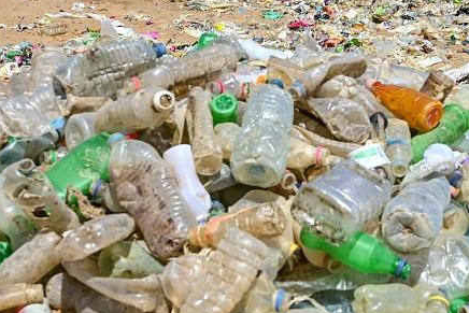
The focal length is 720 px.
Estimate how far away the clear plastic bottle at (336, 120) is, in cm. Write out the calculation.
Endpoints: (318, 97), (362, 143)
Real size ≈ 28.8 cm
Apparent size = √((362 − 318)² + (143 − 97)²) = 64 px
Depth = focal length × real size / apparent size = 720 × 28.8 / 64 = 324.0 cm
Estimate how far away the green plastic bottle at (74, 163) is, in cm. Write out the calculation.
Endpoints: (48, 180), (110, 136)
Real size ≈ 31.4 cm
Apparent size = √((110 − 48)² + (180 − 136)²) = 76 px
Depth = focal length × real size / apparent size = 720 × 31.4 / 76 = 297.5 cm
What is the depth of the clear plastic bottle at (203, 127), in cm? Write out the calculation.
Endpoints: (193, 88), (212, 176)
Real size ≈ 37.2 cm
Apparent size = √((212 − 193)² + (176 − 88)²) = 90 px
Depth = focal length × real size / apparent size = 720 × 37.2 / 90 = 297.6 cm
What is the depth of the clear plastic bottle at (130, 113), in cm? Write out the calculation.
Endpoints: (94, 120), (175, 103)
Real size ≈ 35.7 cm
Apparent size = √((175 − 94)² + (120 − 103)²) = 83 px
Depth = focal length × real size / apparent size = 720 × 35.7 / 83 = 309.7 cm
